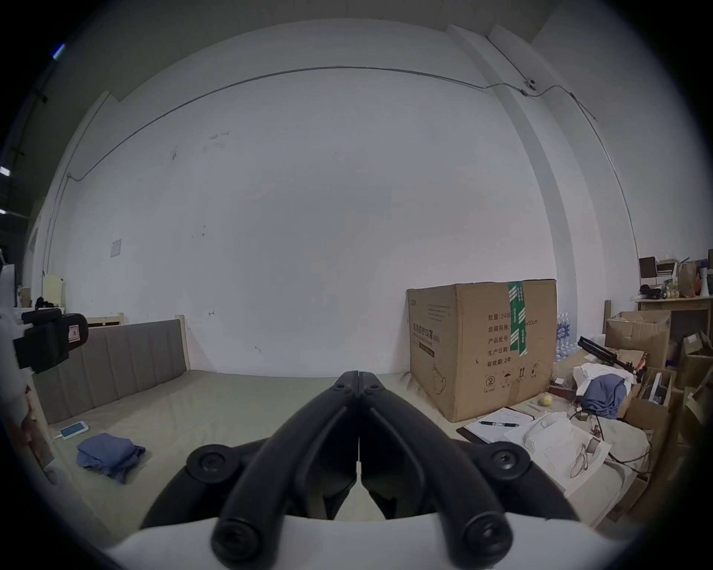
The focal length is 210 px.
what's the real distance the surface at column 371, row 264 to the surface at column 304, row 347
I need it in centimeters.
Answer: 63.1
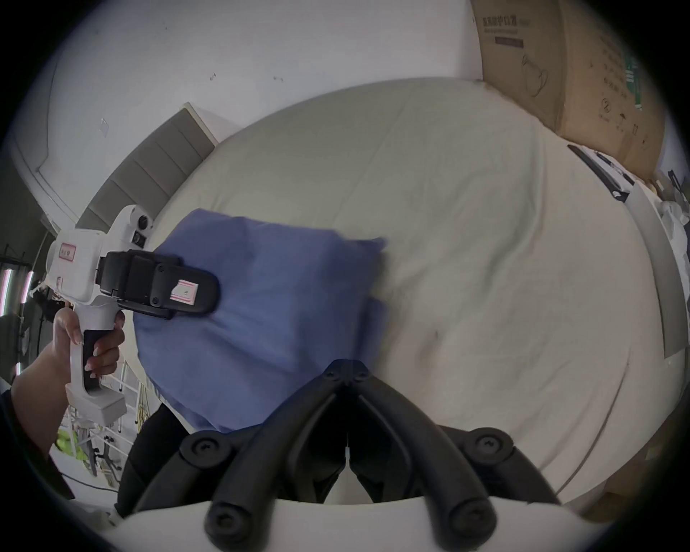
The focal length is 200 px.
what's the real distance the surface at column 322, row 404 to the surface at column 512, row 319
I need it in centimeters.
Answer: 15.6
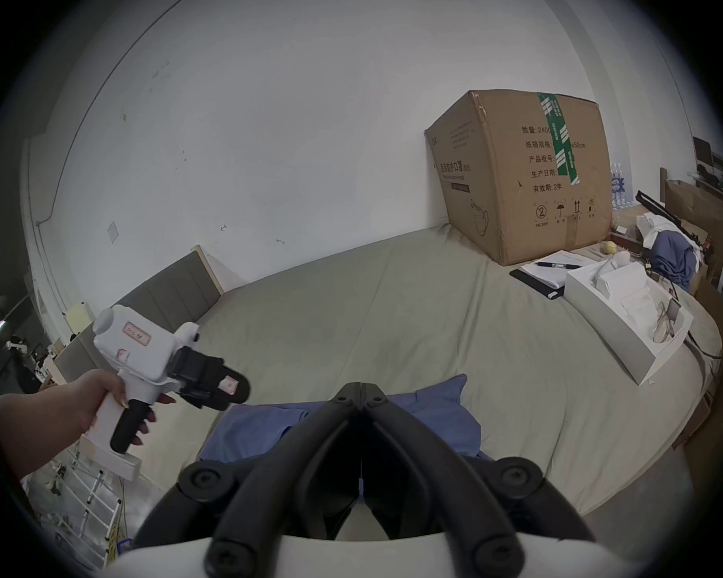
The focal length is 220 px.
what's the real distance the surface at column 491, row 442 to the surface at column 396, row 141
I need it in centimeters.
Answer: 117.7
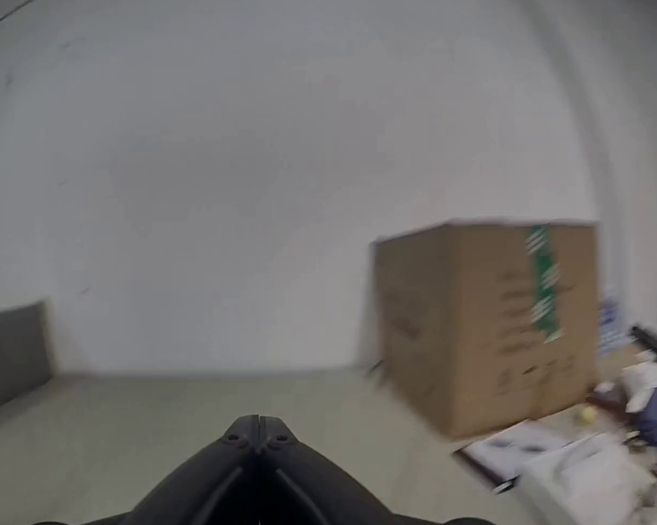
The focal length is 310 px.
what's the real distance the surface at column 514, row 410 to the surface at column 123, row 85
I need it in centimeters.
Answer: 191.4
